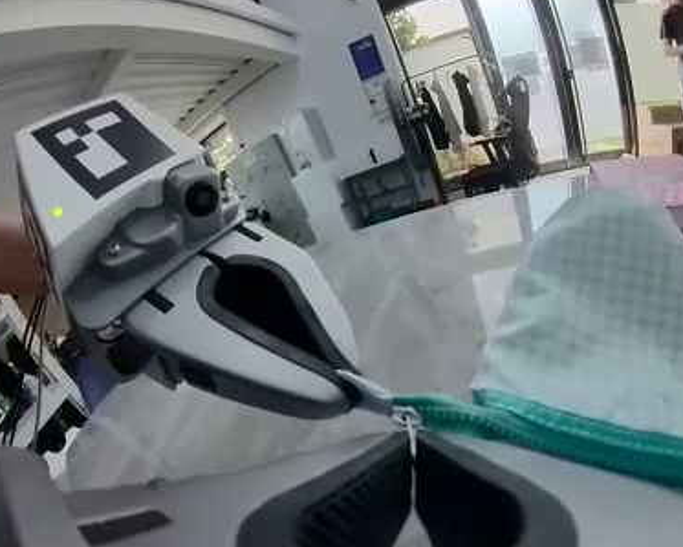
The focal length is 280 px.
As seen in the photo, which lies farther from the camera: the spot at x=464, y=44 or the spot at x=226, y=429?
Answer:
The spot at x=464, y=44.
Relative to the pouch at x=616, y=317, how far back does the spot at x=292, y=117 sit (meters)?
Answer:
About 2.88 m.
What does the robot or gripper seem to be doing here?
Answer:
Two grippers seem to be working the zipper on a light teal fabric item.
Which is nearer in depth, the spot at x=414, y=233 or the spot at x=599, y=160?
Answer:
The spot at x=414, y=233.
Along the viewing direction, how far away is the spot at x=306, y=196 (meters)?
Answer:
About 3.23 m.
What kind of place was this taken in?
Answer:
It is a bright indoor room with white walls, a glossy pale marbled surface and glass doors to the outside.
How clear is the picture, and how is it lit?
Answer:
The scene is brightly lit with daylight coming through the glass doors, but the image is a bit soft and has wide-angle distortion.
